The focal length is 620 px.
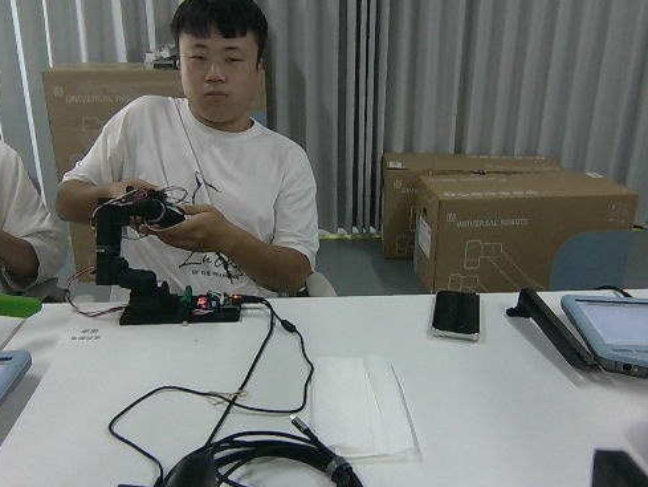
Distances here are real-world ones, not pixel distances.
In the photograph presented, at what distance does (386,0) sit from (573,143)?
1.309m

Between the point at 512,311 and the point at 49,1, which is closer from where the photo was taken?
the point at 512,311

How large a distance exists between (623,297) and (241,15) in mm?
917

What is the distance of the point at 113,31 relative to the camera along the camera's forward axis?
3.039 metres

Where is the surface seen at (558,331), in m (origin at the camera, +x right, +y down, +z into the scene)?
(0.374, 0.140, 0.967)

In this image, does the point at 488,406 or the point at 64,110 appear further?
the point at 64,110

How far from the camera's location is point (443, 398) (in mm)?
848

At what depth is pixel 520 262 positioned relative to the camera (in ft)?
8.938

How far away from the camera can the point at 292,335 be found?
101.0 cm

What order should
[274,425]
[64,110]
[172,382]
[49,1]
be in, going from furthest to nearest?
[49,1], [64,110], [172,382], [274,425]

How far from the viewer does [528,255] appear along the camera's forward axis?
2.718 m

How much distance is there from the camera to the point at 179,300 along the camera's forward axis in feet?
3.593

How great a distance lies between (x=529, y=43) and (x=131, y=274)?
2.793 metres

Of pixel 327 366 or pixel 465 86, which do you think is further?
pixel 465 86

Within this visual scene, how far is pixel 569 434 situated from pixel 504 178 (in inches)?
90.21

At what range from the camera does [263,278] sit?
1339 millimetres

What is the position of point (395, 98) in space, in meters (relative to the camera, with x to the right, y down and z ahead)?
(0.383, -0.773, 3.280)

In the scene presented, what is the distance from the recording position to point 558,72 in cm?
325.0

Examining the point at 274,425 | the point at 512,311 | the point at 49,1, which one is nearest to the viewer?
the point at 274,425

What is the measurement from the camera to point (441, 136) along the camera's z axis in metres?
3.371

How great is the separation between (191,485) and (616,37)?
3638 millimetres

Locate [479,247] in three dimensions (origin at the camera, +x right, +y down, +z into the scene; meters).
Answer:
(0.681, 0.018, 2.677)

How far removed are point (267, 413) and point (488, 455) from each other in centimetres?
28.9
